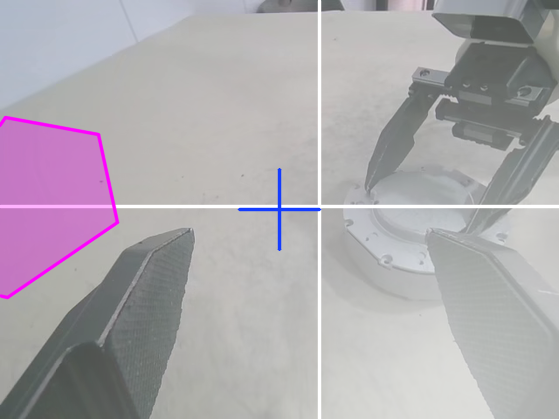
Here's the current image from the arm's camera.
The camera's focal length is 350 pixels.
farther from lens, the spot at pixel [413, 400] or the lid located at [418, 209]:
The lid located at [418, 209].
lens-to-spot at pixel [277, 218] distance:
26 cm.
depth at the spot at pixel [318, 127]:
35 cm.
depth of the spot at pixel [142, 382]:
7 cm.
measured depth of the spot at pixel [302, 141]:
33 cm.
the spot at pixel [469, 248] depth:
8 cm.
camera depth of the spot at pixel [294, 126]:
36 cm.
